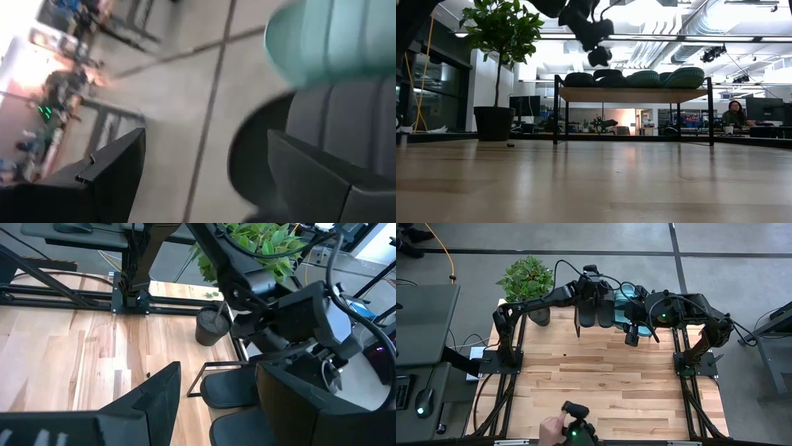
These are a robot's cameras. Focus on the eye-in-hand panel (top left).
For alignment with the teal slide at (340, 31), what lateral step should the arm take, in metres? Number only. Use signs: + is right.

+0.091

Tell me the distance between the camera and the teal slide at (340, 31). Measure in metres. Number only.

0.148

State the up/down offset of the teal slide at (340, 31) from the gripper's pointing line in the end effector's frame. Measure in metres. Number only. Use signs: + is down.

-0.049

